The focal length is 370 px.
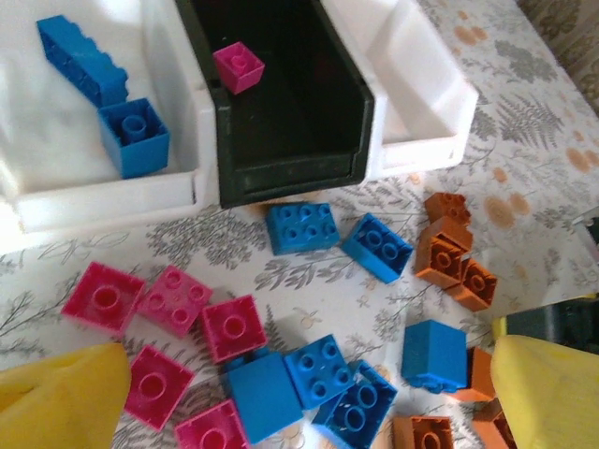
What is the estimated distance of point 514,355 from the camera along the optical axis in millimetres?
84

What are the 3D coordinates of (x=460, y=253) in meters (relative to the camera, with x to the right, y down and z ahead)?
(0.132, 0.024, 0.306)

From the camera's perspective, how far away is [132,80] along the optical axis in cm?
28.7

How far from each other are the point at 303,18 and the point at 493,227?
274 millimetres

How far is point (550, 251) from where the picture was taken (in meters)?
0.39

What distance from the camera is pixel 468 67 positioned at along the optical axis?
1.635ft

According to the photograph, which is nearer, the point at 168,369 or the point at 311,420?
the point at 168,369

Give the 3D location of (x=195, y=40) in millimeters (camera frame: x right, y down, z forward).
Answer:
(-67, -115, 225)

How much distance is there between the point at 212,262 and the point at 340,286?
97 millimetres

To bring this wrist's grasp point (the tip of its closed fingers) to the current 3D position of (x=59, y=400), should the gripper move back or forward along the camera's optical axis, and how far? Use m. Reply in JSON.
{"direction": "back", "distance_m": 0.023}

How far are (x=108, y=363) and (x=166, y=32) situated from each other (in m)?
0.22

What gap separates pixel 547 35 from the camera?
0.68 m

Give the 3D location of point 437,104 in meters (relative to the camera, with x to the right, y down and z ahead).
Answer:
(0.134, -0.120, 0.360)

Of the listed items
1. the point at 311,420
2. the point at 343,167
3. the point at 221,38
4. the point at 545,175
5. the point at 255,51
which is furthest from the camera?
the point at 545,175

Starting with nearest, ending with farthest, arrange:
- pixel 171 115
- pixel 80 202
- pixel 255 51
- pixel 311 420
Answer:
pixel 80 202 < pixel 311 420 < pixel 171 115 < pixel 255 51

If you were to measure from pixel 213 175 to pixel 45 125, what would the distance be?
0.418ft

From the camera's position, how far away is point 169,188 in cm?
21.8

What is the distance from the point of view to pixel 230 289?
0.811ft

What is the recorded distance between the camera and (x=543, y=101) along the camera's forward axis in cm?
53.6

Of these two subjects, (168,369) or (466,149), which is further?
(466,149)

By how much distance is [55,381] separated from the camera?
2.82 inches

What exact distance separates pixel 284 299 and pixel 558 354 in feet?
0.63

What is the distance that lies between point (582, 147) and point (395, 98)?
325 mm

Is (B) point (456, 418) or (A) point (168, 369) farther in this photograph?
(B) point (456, 418)

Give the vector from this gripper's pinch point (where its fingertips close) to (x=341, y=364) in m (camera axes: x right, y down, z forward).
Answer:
(0.021, 0.047, 0.119)

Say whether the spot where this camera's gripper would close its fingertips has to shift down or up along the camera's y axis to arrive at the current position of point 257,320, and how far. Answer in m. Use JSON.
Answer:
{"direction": "down", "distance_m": 0.024}

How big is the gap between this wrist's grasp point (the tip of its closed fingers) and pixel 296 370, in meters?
0.12
